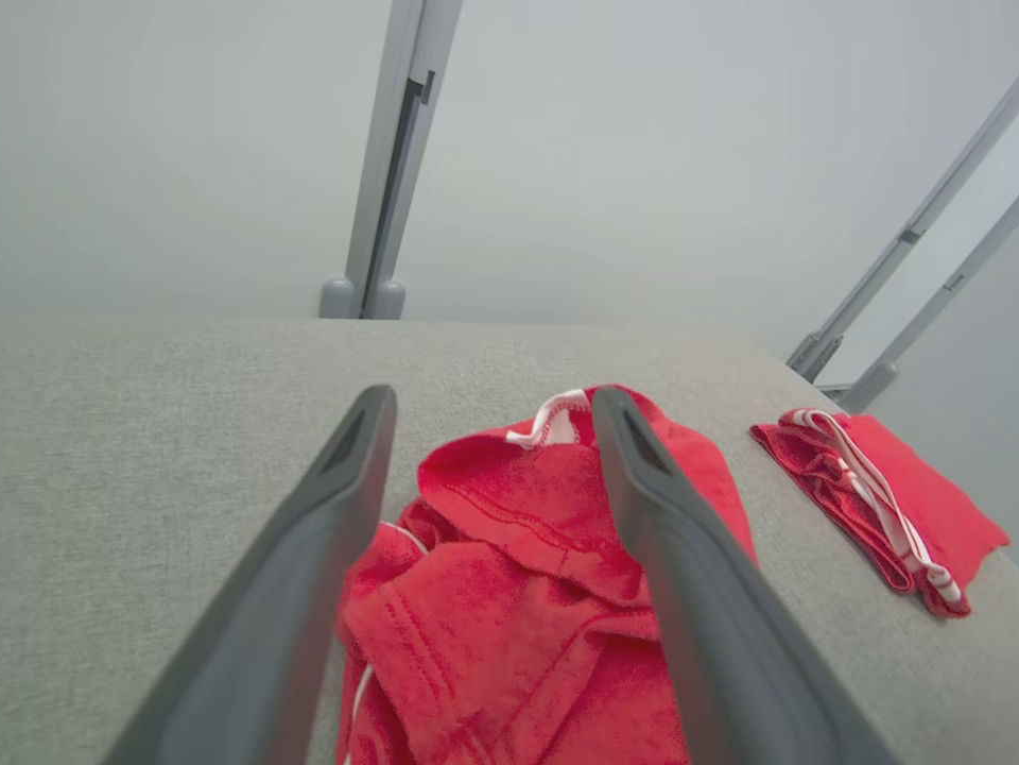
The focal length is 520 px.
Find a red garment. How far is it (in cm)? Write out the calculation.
Position in the image: (905, 513)
Edge pixels: (793, 410), (969, 581)
Size in the image = √((969 - 793)² + (581 - 410)²) = 245 px
Physical size ≈ 17.0 cm
Depth = focal length × physical size / size in the image = 520 × 17.0 / 245 = 36.1 cm
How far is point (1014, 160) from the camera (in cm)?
93.2
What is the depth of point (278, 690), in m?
0.053
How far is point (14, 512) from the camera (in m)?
0.204
